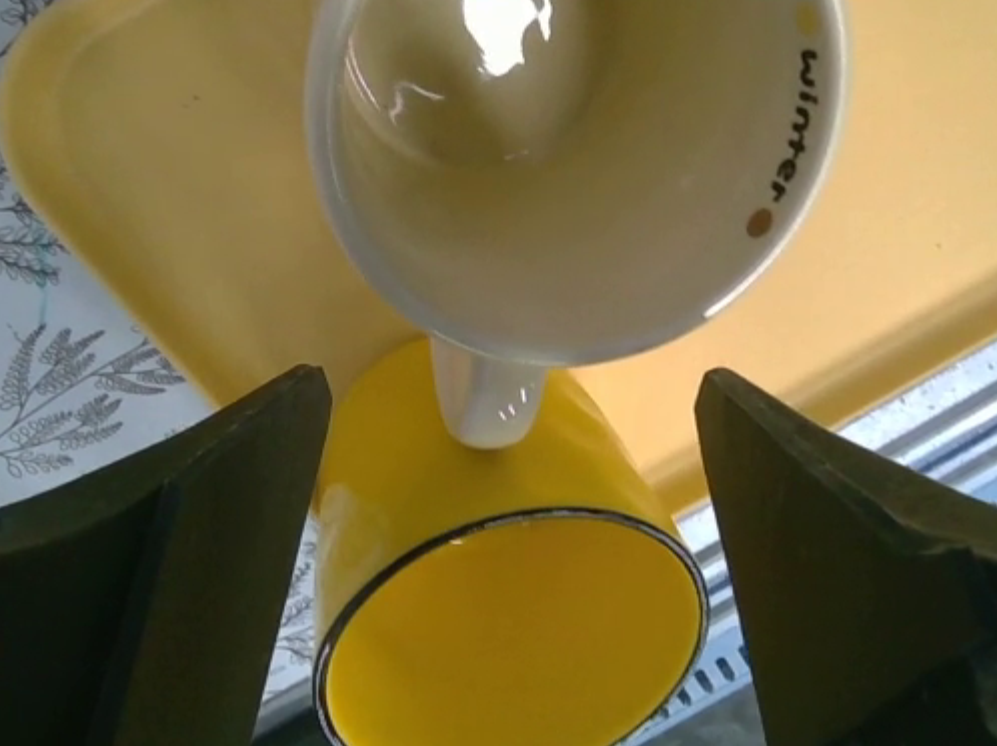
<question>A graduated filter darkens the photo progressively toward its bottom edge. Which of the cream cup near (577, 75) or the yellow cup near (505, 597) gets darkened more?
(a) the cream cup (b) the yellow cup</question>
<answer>b</answer>
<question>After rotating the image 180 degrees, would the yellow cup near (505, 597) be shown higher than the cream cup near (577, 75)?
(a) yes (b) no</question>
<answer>a</answer>
